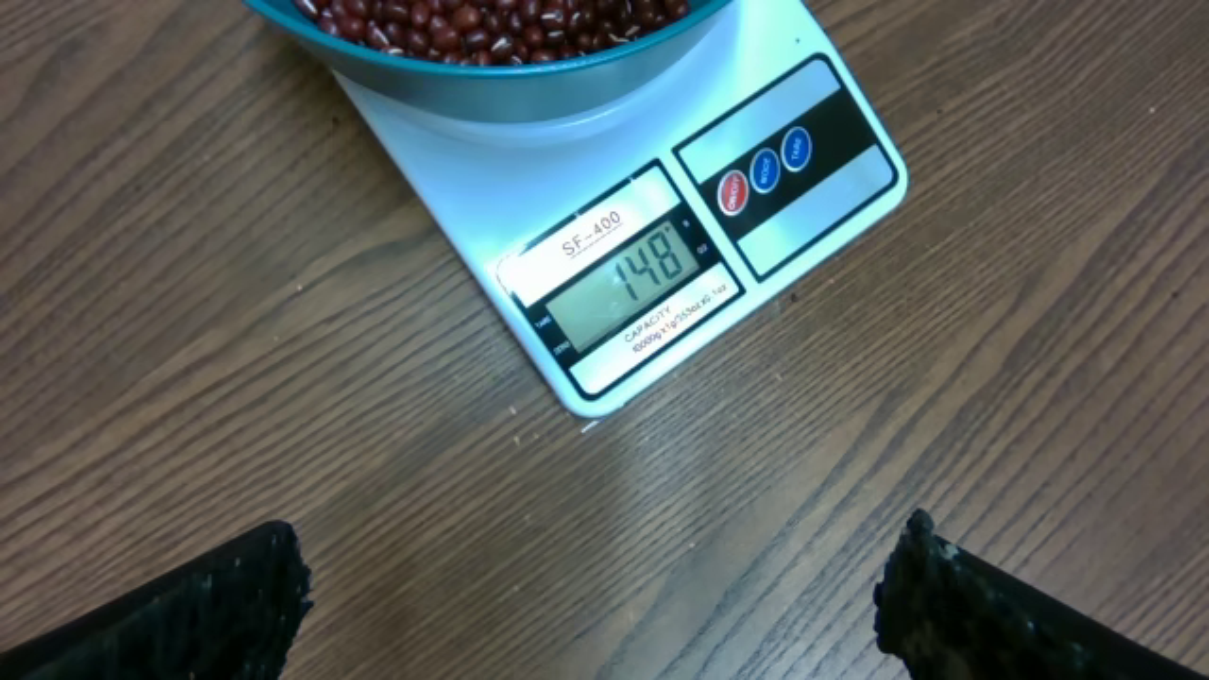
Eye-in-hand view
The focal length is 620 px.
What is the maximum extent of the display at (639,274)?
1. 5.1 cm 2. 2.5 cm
1
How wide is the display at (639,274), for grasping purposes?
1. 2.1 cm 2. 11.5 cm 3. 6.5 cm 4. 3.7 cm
1
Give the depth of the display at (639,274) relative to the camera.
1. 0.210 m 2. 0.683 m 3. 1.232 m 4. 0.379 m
1
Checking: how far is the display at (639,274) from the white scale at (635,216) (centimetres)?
2.0 cm.
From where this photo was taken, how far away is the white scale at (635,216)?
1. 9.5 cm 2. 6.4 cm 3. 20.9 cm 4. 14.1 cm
3
